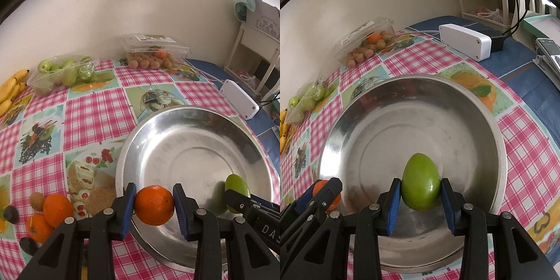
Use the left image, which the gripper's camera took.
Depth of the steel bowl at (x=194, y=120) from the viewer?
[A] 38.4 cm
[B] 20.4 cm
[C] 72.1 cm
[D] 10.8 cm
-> B
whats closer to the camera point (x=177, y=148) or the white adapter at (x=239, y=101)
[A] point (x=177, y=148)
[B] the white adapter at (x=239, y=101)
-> A
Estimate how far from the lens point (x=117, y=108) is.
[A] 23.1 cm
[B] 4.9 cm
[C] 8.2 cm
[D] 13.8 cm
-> A
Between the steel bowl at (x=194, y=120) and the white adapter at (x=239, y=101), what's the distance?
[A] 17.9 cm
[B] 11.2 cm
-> A
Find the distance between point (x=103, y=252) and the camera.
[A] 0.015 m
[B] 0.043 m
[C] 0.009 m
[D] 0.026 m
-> B
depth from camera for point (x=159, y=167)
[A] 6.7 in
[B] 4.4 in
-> A
